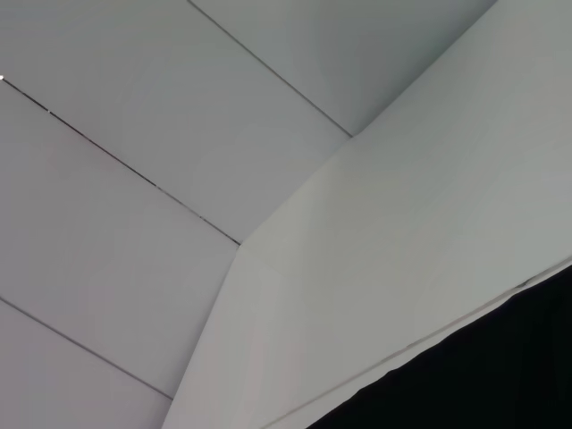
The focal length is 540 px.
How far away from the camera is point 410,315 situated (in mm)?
502

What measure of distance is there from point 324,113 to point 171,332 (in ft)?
1.69

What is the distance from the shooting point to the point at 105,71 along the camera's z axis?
1.02 m

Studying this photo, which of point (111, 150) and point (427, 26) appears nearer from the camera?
point (427, 26)

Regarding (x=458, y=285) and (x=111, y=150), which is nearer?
(x=458, y=285)

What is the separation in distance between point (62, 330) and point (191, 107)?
18.29 inches

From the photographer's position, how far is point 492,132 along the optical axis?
0.59 m

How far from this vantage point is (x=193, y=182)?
115.5cm

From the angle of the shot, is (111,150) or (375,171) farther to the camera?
(111,150)

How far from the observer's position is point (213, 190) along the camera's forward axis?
3.822ft

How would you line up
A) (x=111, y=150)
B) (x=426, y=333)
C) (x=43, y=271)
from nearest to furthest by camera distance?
(x=426, y=333)
(x=43, y=271)
(x=111, y=150)

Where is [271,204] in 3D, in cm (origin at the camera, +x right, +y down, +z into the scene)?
(-4.4, -2.6, 117.4)

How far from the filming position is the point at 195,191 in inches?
46.10

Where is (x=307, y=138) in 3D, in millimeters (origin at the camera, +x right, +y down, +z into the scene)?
(32, -151, 1057)

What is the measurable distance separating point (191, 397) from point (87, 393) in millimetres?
179

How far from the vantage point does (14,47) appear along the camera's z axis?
1.00 m

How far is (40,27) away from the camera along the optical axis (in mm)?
978

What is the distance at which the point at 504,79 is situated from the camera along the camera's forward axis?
649 millimetres

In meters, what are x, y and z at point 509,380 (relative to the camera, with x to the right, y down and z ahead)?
(0.140, 0.105, 0.350)

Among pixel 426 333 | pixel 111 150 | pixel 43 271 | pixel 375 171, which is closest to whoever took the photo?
pixel 426 333

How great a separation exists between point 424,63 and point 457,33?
0.07 metres

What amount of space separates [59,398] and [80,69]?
0.58 m

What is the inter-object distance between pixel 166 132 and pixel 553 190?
804 mm
